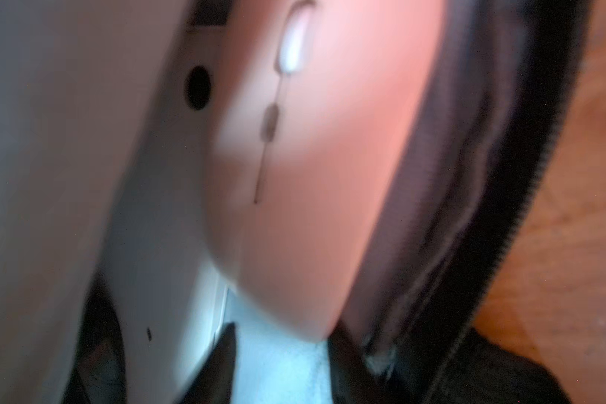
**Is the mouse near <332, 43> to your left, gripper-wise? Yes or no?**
No

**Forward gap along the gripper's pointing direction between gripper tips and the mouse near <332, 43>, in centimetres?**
The mouse near <332, 43>: 1.4 centimetres.

